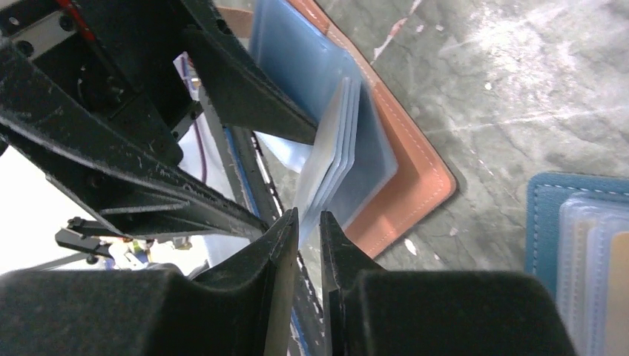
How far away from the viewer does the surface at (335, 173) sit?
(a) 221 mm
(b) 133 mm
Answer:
b
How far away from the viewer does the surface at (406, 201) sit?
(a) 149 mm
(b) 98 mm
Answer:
a
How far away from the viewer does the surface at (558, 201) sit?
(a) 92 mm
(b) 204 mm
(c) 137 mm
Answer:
a
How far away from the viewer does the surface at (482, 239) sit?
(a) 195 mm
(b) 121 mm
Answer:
b
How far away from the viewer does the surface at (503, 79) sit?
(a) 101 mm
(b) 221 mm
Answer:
a
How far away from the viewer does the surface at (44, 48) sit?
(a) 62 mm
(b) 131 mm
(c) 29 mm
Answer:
b
